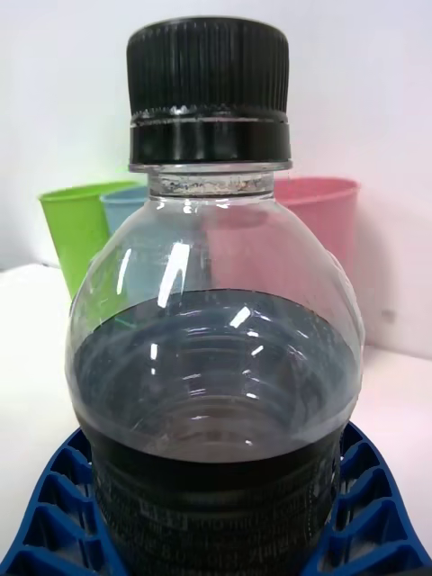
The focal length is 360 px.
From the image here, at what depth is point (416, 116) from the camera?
1.161ft

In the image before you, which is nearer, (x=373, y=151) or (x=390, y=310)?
(x=373, y=151)

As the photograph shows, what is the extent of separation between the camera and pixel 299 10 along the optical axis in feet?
1.24

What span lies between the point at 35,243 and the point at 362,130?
0.85 metres

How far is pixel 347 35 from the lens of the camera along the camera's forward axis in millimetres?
362

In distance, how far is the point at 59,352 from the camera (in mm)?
542

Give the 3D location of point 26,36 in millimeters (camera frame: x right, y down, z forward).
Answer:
(-345, -473, 650)

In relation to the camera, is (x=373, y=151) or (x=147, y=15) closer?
(x=373, y=151)

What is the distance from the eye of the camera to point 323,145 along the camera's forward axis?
1.365ft

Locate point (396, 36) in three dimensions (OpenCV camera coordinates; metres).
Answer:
(0.179, -0.247, 0.340)

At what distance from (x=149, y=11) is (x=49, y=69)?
0.27m

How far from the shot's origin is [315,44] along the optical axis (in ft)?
1.25

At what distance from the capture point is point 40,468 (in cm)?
33.9

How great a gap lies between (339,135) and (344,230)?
145mm

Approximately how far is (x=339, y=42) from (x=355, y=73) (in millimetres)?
35

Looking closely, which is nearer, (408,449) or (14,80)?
(408,449)

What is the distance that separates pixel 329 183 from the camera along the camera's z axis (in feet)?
1.31
